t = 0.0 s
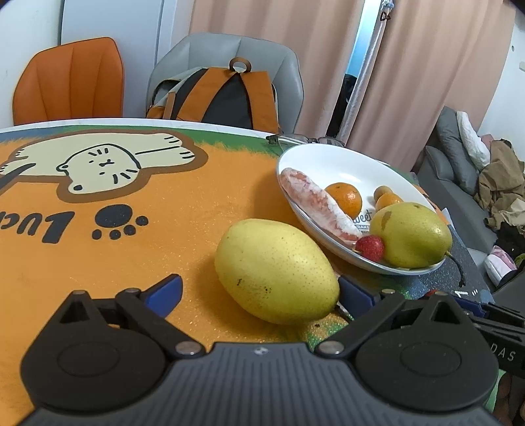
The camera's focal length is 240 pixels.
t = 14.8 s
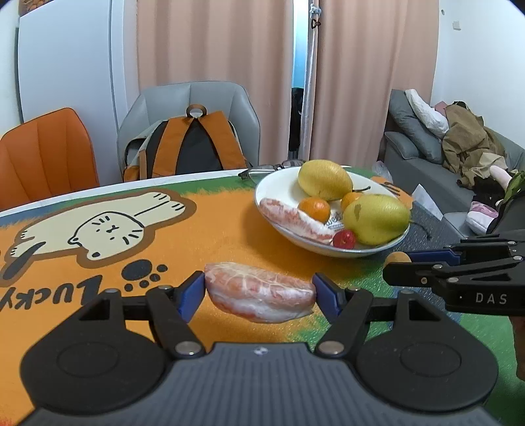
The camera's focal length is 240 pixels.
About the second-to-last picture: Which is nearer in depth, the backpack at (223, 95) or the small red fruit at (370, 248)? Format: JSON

{"result": "small red fruit"}

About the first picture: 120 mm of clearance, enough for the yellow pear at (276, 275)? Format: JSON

{"result": true}

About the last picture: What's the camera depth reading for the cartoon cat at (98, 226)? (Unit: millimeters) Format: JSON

{"result_mm": 300}

